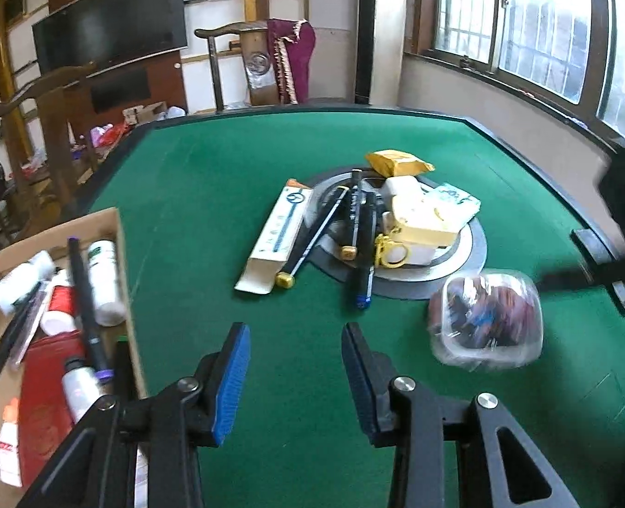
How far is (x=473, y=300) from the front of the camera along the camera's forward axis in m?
0.178

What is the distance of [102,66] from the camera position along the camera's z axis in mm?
1277

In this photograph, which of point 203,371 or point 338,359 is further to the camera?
point 338,359

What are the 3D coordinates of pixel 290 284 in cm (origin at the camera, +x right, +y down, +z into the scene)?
(-1.7, 2.4, 22.2)

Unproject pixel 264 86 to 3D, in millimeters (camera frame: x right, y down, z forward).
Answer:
(-188, -684, 998)

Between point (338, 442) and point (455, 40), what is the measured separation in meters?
2.284

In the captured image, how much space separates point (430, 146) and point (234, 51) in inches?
74.42

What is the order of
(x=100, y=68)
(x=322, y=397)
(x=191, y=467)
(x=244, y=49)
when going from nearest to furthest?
(x=191, y=467) → (x=322, y=397) → (x=244, y=49) → (x=100, y=68)

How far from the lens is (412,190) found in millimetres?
275

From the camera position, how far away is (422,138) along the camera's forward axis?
1.630 feet

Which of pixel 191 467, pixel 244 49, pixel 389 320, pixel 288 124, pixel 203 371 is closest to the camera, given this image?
pixel 191 467

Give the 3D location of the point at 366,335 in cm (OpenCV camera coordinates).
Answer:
(4.0, 5.9, 19.9)

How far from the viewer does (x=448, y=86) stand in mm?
1403

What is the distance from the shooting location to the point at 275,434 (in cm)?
14.6

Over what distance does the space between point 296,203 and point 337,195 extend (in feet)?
0.160

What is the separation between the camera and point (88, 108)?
4.914 feet

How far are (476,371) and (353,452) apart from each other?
0.357 feet

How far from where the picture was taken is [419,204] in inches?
9.53

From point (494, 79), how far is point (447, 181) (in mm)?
1333

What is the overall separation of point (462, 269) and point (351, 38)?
225.8cm

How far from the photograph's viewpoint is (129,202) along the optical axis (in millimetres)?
318

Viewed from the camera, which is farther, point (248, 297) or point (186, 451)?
point (248, 297)

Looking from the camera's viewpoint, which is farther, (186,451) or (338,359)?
(338,359)
